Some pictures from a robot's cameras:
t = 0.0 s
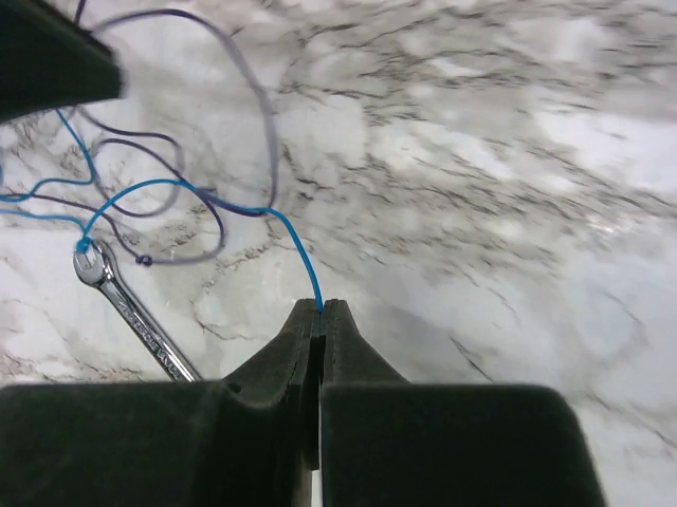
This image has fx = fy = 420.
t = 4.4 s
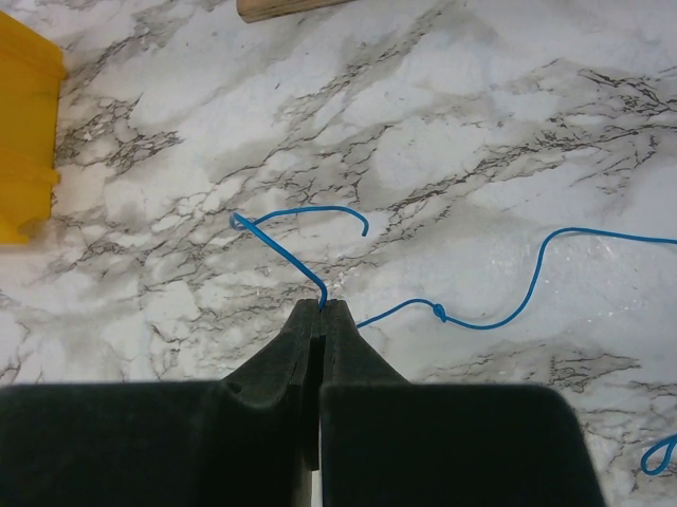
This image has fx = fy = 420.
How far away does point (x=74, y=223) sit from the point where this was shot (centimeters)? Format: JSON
{"estimate_cm": 31.9}

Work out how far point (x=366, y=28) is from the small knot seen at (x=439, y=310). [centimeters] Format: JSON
{"estimate_cm": 18.4}

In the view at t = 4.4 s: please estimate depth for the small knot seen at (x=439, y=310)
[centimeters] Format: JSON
{"estimate_cm": 23.0}

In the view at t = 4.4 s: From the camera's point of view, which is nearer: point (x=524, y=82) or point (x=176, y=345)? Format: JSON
{"estimate": "point (x=524, y=82)"}

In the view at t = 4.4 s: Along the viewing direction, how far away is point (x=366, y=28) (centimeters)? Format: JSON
{"estimate_cm": 26.4}

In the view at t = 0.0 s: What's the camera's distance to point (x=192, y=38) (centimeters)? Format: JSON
{"estimate_cm": 20.0}

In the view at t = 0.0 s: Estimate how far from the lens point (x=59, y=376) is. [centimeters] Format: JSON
{"estimate_cm": 24.4}

